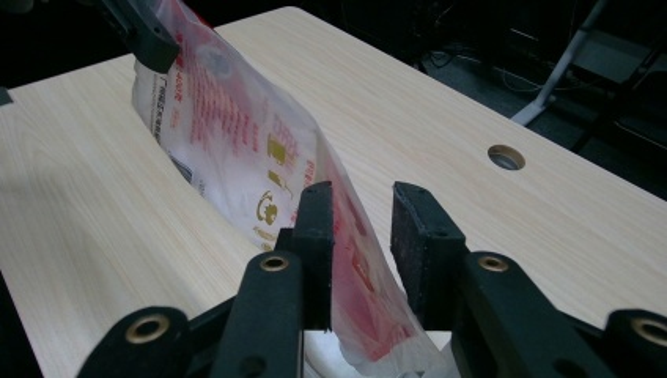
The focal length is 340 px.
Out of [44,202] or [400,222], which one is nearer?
[400,222]

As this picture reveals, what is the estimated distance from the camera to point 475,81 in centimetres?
170.8

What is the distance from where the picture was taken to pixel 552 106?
5.244ft

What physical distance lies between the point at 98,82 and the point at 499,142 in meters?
0.591

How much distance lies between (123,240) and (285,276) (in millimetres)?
341

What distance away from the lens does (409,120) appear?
19.48 inches

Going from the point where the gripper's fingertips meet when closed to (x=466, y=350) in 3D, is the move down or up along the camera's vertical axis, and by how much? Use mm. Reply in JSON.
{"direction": "down", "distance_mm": 26}

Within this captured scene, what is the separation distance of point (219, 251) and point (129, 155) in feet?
0.611

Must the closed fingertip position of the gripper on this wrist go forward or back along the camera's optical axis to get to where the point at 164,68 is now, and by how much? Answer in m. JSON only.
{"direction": "forward", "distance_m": 0.068}

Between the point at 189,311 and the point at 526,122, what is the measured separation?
5.138ft

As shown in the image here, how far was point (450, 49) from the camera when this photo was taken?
6.065 feet

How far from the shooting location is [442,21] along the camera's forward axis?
182.9 cm

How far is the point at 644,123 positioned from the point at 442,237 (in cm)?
128.6

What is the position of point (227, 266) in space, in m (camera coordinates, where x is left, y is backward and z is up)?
(0.101, -0.328, -0.075)

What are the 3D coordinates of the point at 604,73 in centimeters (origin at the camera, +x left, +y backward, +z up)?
(-107.7, -134.3, 45.6)

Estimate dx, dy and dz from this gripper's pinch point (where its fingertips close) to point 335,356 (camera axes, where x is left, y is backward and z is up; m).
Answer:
(0.006, -0.165, -0.130)

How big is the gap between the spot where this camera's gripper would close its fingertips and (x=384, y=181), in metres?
0.307

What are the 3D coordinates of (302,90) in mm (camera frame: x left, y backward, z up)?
(46, -524, 150)

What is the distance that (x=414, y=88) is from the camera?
55.0 cm

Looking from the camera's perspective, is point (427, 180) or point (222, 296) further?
point (427, 180)

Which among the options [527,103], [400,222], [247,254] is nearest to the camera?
[400,222]

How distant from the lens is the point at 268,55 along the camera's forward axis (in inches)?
23.04

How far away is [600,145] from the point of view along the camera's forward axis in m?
1.425

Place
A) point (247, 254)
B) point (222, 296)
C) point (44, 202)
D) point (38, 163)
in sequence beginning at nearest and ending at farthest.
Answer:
1. point (222, 296)
2. point (247, 254)
3. point (44, 202)
4. point (38, 163)

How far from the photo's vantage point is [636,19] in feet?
4.008

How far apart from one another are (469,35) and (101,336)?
203.8cm

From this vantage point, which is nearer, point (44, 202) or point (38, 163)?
point (44, 202)
